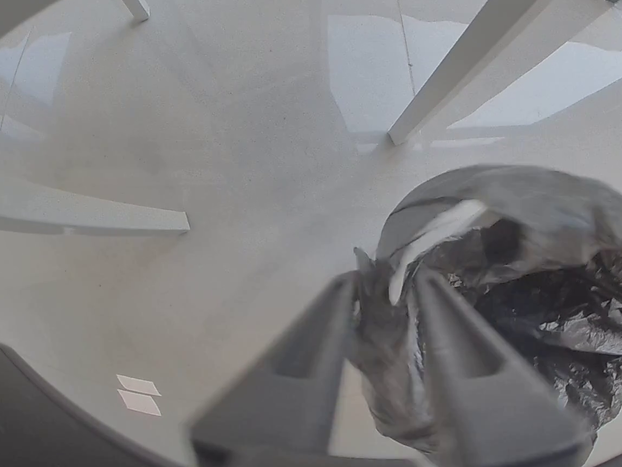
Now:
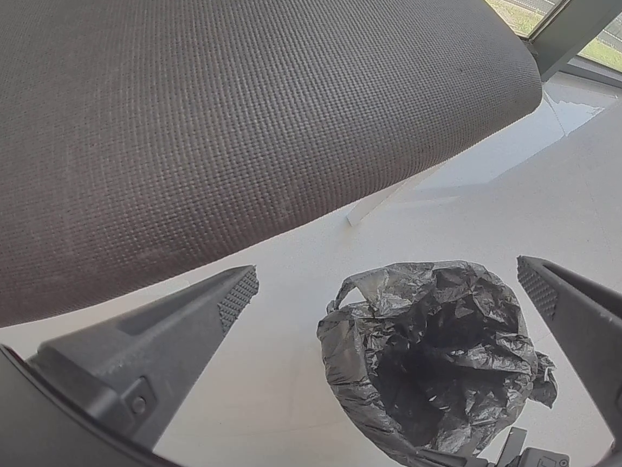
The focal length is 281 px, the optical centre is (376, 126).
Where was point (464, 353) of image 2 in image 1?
[558, 327]
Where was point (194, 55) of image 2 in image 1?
out of view
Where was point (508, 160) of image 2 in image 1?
[581, 83]
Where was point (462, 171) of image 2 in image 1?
[531, 89]
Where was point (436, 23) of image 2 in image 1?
out of view
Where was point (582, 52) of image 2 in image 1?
out of view
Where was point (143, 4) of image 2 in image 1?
out of view
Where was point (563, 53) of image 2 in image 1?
out of view
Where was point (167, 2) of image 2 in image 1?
out of view
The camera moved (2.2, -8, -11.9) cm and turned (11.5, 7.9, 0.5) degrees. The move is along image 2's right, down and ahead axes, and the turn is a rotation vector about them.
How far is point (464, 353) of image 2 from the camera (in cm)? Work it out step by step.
In image 1: (558, 327)
Lens distortion: too large to triangulate
Depth by eye ~ 27.5 cm
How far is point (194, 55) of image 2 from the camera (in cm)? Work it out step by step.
In image 1: out of view, so can't triangulate
Depth by eye ~ 9.4 cm
